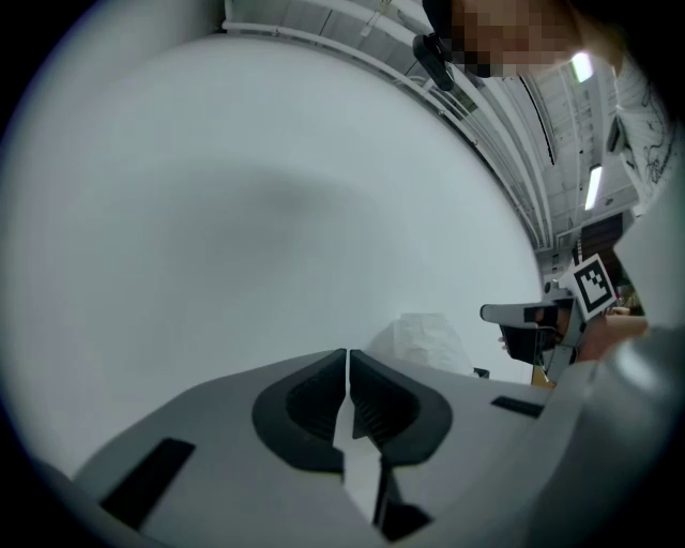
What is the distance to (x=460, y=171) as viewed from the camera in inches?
20.27

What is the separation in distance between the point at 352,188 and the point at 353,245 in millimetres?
97

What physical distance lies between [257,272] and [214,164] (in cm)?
15.8

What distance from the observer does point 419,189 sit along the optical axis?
322 mm

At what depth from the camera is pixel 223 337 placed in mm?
127

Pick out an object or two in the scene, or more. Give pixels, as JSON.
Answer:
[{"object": "roll", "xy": [424, 338]}]

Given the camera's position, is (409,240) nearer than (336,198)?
No

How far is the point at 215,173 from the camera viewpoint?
150 mm

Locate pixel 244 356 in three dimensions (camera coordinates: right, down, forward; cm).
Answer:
(-9.6, 8.2, 13.2)

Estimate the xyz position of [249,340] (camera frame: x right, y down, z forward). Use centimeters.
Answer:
(-9.1, 6.7, 13.8)

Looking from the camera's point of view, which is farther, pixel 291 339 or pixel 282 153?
pixel 282 153

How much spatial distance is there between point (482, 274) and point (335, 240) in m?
0.455

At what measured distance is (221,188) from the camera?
0.151 m

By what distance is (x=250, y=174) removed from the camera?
170 millimetres

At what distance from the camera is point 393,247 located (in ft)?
0.795

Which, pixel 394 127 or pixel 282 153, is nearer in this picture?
pixel 282 153

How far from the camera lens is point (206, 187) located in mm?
143

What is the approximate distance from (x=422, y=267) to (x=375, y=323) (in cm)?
13.6
